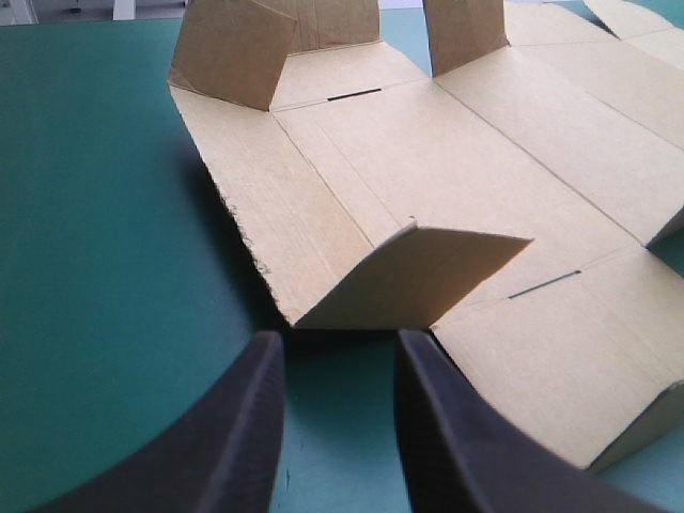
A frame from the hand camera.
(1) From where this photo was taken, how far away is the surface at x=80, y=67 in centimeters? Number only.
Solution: 58.2
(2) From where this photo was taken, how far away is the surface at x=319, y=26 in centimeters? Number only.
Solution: 56.4
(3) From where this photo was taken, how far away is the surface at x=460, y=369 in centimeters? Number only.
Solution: 30.0
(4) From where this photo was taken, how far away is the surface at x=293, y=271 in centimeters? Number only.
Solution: 31.1
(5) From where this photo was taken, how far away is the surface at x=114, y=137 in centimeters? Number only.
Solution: 48.1
